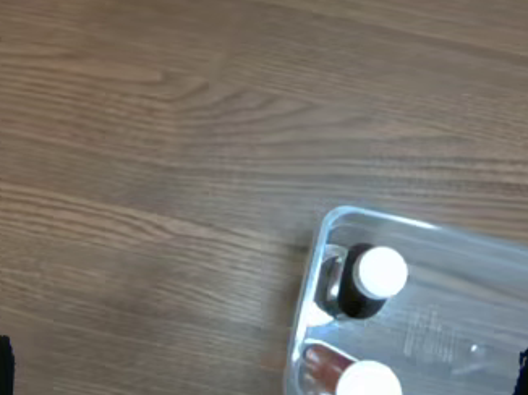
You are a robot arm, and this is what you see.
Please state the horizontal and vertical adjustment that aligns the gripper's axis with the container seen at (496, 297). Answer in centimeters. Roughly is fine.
right 19 and down 20

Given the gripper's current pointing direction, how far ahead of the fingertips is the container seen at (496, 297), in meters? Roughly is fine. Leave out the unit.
0.27

